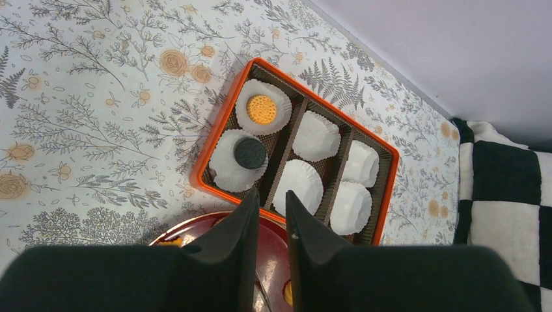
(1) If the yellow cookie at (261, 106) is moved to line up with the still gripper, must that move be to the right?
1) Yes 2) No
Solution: 1
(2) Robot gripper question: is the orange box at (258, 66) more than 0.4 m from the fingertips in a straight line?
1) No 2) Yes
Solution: 1
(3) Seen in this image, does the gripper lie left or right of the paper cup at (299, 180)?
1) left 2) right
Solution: 1
